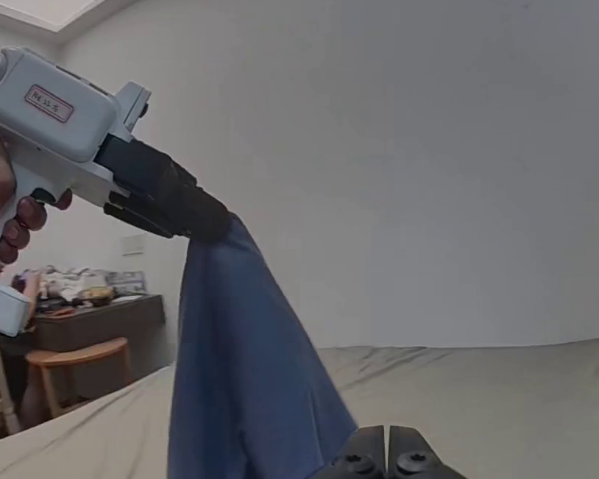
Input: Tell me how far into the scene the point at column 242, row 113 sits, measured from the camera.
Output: Approximately 1.74m.
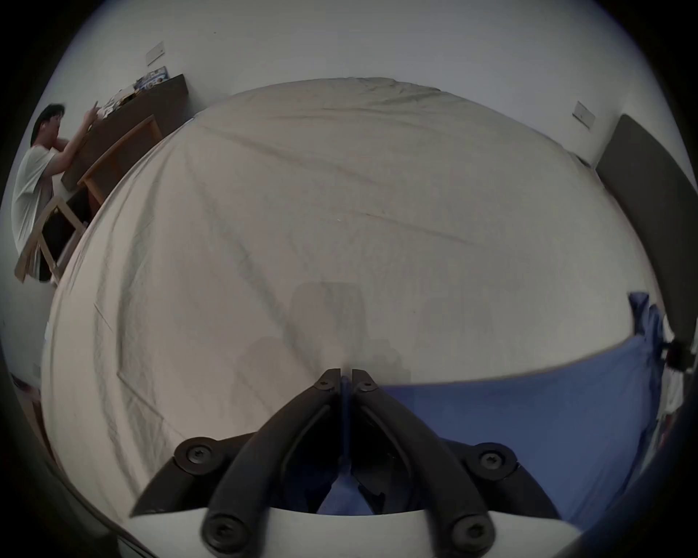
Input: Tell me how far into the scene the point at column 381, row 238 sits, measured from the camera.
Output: Approximately 0.15m.
